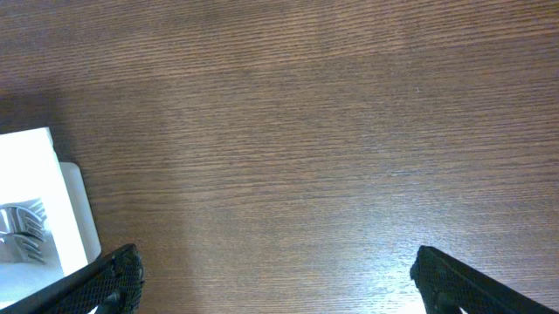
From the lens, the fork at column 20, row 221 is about 0.230m away.
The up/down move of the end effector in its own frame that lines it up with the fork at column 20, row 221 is 0.073m down.
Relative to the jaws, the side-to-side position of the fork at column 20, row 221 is 0.211m to the left.
